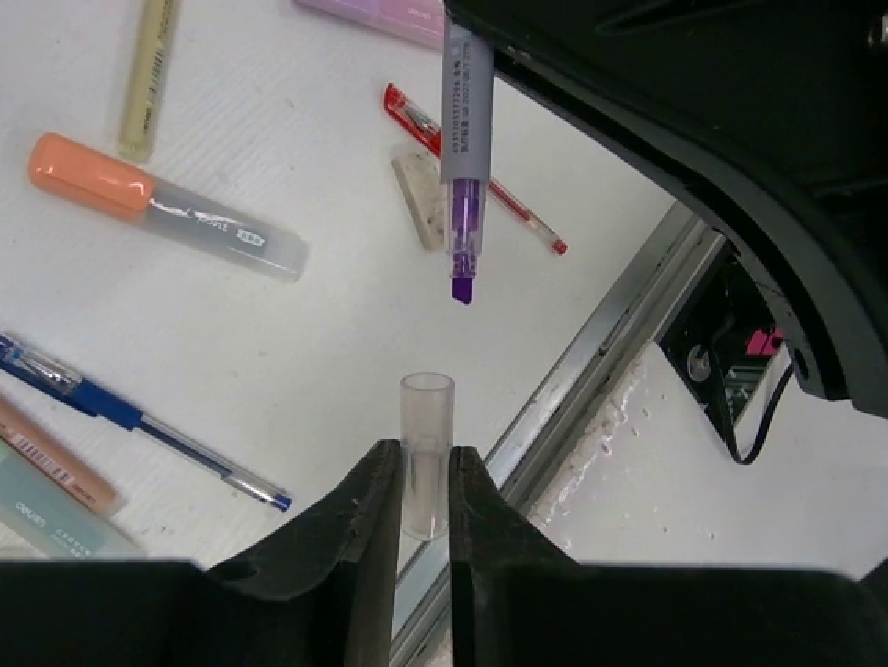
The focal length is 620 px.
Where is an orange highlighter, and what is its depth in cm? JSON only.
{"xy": [66, 168], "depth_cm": 24.7}
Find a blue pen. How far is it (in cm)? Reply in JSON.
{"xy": [41, 372], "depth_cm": 25.4}
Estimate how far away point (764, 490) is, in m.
0.536
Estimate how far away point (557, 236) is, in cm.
40.2
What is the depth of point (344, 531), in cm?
9.1
